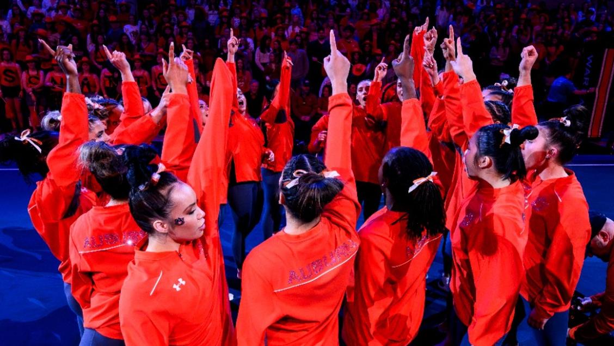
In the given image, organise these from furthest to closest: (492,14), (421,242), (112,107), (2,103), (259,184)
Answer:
(492,14)
(2,103)
(259,184)
(112,107)
(421,242)

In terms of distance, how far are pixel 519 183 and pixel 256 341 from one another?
4.64 ft

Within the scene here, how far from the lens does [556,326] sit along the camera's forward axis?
103 inches

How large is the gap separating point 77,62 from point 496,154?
9323mm

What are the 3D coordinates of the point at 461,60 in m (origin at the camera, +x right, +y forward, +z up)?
(0.83, 2.67, 0.60)

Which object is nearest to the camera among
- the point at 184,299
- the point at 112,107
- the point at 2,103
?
the point at 184,299

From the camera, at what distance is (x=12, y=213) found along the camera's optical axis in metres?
5.89

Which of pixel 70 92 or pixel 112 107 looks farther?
pixel 112 107

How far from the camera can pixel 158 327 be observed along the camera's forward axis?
1708 millimetres

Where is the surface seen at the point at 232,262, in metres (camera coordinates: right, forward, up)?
(-0.72, 4.80, -0.86)

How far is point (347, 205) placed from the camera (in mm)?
2121

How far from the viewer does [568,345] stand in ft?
10.7

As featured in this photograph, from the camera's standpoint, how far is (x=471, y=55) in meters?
10.6

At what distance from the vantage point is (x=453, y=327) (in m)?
2.79

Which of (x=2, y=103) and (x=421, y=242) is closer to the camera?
(x=421, y=242)

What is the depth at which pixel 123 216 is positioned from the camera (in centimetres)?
221

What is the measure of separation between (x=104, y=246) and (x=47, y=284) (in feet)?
8.57

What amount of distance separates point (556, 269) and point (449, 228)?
593 mm

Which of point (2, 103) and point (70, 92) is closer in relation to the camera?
point (70, 92)

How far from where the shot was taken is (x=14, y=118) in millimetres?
9570

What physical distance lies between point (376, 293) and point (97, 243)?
1.23 m

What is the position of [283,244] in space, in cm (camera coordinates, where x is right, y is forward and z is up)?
(-9, 184, -26)

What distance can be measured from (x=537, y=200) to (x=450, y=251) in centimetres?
93
